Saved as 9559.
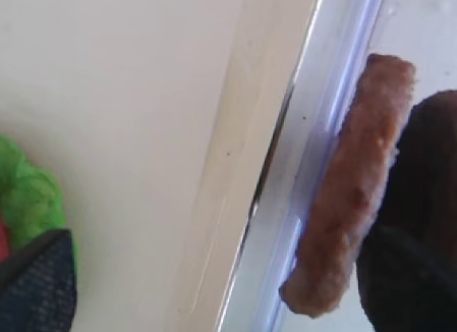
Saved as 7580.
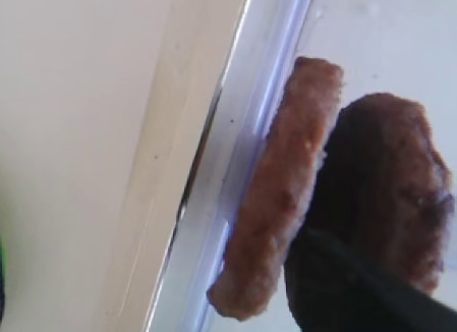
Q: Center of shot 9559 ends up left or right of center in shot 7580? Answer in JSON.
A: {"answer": "left"}
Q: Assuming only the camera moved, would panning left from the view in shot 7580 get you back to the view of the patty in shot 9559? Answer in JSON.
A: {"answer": "yes"}
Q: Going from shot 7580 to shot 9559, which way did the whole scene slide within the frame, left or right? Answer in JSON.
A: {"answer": "right"}
